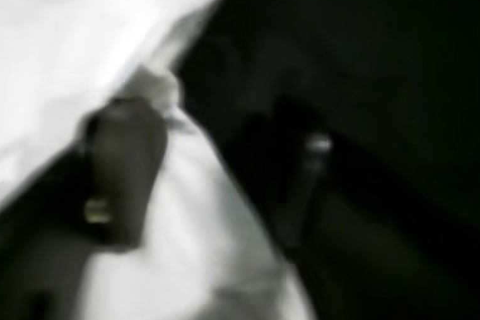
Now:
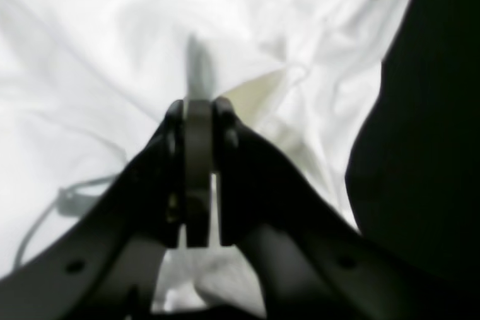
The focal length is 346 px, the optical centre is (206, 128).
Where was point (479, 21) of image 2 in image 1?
out of view
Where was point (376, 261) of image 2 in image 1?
on the gripper
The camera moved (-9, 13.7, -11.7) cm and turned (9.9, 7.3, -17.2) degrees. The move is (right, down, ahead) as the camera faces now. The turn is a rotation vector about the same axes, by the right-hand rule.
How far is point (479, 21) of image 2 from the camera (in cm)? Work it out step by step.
In image 1: out of view, so can't triangulate
Depth by eye ≈ 24.4 cm
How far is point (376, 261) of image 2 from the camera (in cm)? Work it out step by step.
In image 1: it moves with the camera, so can't triangulate
Depth by eye ≈ 5.6 cm
